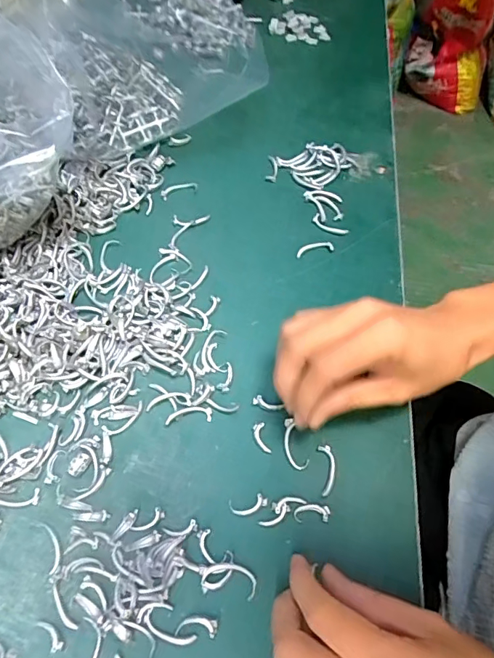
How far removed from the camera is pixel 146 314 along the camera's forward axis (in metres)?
0.33

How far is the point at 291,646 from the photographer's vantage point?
0.680ft

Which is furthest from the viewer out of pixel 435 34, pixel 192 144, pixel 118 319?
pixel 435 34

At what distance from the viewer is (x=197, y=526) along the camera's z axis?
26.7 cm

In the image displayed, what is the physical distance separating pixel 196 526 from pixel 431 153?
5.174ft

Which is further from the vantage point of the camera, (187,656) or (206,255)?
(206,255)

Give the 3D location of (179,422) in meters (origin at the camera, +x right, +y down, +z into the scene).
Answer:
(-0.043, 0.059, 0.297)

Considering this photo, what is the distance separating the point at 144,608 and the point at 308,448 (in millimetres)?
126

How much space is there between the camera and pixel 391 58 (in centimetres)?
154.2

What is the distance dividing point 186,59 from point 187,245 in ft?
0.76

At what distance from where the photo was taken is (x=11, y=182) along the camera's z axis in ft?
1.01

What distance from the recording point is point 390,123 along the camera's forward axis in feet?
1.44

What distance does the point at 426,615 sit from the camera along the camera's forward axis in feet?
0.73

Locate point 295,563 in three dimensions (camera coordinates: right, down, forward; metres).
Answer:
(0.025, 0.122, 0.243)

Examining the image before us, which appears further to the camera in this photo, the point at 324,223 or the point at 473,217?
the point at 473,217

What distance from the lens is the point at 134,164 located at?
40.0cm

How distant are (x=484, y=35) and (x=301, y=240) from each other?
158.2 cm

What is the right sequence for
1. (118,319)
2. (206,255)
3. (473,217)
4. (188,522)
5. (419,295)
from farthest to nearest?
1. (473,217)
2. (419,295)
3. (206,255)
4. (118,319)
5. (188,522)

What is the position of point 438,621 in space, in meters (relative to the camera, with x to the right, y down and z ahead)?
(0.090, 0.137, 0.219)

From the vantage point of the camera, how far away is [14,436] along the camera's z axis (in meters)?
0.29

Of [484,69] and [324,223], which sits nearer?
[324,223]

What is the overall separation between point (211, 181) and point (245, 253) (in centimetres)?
8.0

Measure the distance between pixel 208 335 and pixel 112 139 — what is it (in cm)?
20.5
